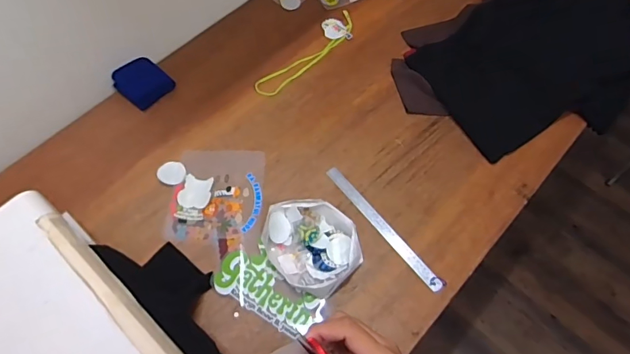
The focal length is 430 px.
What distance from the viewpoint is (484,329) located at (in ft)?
5.15

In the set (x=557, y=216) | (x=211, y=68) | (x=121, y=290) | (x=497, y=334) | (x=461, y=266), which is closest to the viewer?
(x=121, y=290)

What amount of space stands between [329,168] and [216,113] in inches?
12.50

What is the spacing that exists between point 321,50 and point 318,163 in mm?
354

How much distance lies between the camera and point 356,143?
0.99 metres

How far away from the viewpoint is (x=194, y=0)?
1.08m

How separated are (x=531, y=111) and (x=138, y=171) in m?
0.94

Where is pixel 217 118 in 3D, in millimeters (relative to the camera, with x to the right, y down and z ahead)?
(-237, -142, 1055)

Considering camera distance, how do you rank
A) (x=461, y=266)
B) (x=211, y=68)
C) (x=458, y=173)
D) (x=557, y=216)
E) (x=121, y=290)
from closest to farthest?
(x=121, y=290) → (x=461, y=266) → (x=458, y=173) → (x=211, y=68) → (x=557, y=216)

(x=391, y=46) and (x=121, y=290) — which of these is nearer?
(x=121, y=290)

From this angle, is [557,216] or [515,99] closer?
[515,99]

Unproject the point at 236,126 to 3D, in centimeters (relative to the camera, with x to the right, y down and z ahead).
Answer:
(-18.8, -12.2, 104.1)

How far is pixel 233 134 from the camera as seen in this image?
103.2cm

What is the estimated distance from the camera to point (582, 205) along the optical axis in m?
1.78

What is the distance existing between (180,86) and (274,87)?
239 mm

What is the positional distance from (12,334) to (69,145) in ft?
1.68

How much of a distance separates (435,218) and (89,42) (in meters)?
0.88

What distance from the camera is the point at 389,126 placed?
1007mm

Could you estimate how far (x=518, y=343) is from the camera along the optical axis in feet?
5.08

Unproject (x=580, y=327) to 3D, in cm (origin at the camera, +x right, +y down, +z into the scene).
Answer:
(95.9, 54.4, 156.8)

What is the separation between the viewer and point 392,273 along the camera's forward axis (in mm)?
859

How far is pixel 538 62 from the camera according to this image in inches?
42.13
